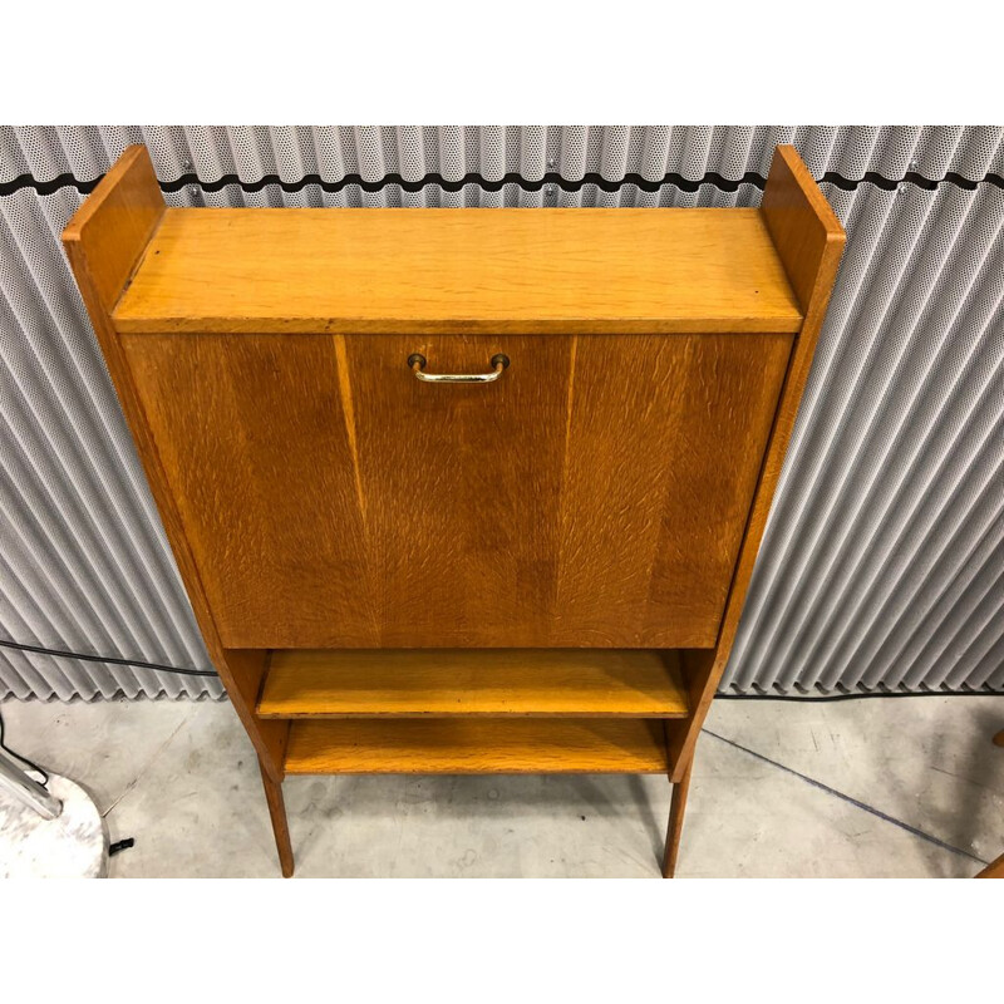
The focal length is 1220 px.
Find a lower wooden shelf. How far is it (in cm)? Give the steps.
Location: (472, 683)
Edge pixels: (265, 683), (683, 683)
Size in pixels = 683 − 265 = 418 px
Physical size ≈ 70.0 cm
Distance from the camera = focal length × physical size / size in pixels = 1220 × 70.0 / 418 = 204.3 cm
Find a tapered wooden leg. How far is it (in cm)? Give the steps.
Location: (675, 821)
Edge pixels: (665, 877), (690, 757)
Size in pixels = √((690 − 665)² + (877 − 757)²) = 123 px
Physical size ≈ 22.5 cm
Distance from the camera = focal length × physical size / size in pixels = 1220 × 22.5 / 123 = 223.2 cm
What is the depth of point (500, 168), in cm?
171.9
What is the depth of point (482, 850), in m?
2.346
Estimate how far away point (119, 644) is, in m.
2.466
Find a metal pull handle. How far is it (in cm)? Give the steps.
Location: (458, 377)
Edge pixels: (412, 372), (505, 368)
Size in pixels = √((505 − 412)² + (372 − 368)²) = 93 px
Physical size ≈ 11.1 cm
Distance from the camera = focal length × physical size / size in pixels = 1220 × 11.1 / 93 = 145.6 cm
